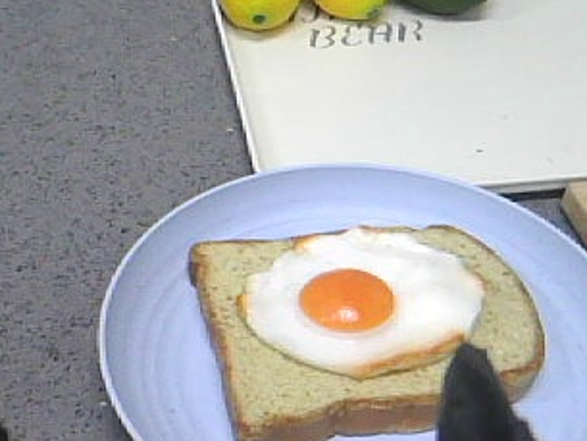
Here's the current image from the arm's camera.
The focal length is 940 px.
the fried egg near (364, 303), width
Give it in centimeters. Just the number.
9.2
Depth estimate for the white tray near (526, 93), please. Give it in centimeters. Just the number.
59.1
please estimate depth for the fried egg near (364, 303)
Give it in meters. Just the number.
0.400
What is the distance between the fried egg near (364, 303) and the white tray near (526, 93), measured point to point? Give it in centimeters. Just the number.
25.8
